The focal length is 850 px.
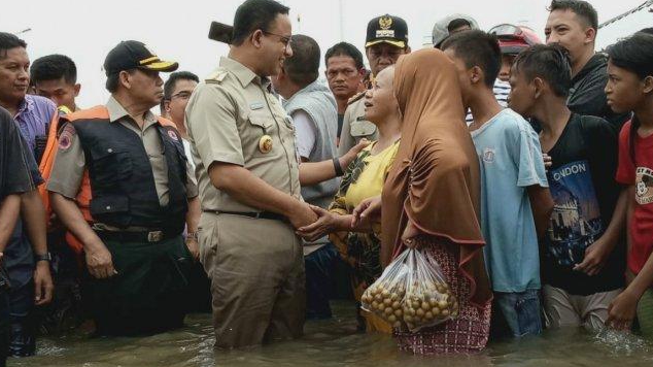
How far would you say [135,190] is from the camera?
5.42m

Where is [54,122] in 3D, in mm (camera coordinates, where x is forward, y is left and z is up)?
(5866, 1865, 420)

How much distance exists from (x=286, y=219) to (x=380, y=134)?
800mm

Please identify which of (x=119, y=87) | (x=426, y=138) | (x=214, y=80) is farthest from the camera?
(x=119, y=87)

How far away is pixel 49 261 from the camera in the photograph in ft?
17.7

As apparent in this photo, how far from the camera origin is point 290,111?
19.3 feet

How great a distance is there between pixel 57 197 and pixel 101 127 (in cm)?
52

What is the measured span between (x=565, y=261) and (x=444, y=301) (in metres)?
1.01

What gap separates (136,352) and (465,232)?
89.2 inches

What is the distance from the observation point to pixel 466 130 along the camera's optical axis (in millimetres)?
4105

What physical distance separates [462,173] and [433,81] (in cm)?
55

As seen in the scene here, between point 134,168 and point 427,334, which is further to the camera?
point 134,168

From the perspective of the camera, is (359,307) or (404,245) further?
(359,307)

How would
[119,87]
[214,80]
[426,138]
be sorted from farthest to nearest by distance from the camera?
[119,87], [214,80], [426,138]

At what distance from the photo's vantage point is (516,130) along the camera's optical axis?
14.0 feet

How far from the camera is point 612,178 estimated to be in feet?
15.2

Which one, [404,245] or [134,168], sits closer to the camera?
[404,245]

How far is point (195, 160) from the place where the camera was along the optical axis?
4.86m

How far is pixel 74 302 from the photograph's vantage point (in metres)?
6.02

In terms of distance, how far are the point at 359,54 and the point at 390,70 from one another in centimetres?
203

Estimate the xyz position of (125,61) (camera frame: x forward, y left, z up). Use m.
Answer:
(5.66, 1.33, 0.81)

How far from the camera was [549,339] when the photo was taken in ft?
14.5

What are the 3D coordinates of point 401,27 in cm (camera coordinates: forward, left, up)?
(665, -58, 122)
